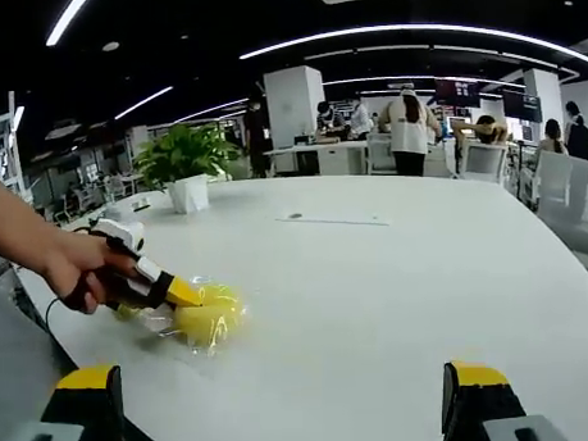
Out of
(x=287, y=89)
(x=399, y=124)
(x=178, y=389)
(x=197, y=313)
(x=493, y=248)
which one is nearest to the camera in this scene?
(x=178, y=389)

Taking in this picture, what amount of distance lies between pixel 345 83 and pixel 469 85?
3912 millimetres

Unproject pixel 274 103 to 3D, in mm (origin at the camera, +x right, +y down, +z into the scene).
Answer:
(-397, -2591, 5549)

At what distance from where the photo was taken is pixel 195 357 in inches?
10.51

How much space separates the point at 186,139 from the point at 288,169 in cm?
383.2

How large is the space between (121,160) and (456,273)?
7029 millimetres

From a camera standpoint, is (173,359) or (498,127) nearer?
(173,359)

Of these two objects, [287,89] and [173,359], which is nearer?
[173,359]

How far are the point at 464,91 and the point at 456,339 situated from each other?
3371 millimetres

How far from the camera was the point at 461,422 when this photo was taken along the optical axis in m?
0.053

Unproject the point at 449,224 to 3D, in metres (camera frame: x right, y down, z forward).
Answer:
(0.373, 0.002, 0.576)

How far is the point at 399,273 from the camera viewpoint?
40.1cm

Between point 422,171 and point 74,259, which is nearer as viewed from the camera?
point 74,259

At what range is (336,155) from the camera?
131.52 inches

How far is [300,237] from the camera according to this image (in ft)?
1.949

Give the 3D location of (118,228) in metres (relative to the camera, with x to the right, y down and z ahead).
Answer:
(-0.229, 0.005, 0.301)

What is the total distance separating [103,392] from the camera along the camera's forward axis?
6.3 centimetres

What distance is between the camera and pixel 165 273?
1.011ft

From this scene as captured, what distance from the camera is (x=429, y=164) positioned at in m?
2.959

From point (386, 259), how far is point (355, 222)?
20.6 centimetres

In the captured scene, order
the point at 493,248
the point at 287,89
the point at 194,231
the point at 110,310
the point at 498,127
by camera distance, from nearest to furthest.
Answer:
the point at 110,310
the point at 493,248
the point at 194,231
the point at 498,127
the point at 287,89

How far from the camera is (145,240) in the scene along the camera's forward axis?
0.726m

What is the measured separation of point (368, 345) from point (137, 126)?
7.165 m
